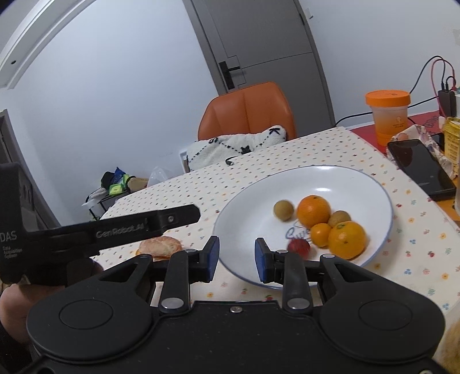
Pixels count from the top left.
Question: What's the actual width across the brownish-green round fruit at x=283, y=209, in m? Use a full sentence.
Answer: The estimated width of the brownish-green round fruit at x=283, y=209 is 0.027 m.

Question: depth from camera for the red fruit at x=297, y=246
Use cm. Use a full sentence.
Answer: Looking through the camera, the red fruit at x=297, y=246 is about 20.5 cm away.

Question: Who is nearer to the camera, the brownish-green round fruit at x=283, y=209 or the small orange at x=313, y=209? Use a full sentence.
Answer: Of the brownish-green round fruit at x=283, y=209 and the small orange at x=313, y=209, the shallower in depth is the small orange.

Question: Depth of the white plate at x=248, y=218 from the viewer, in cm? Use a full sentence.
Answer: Along the camera's viewing axis, the white plate at x=248, y=218 is 29.0 cm out.

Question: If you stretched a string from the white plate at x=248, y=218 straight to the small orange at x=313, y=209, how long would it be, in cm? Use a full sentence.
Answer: Measured in 3D, the distance from the white plate at x=248, y=218 to the small orange at x=313, y=209 is 9.6 cm.

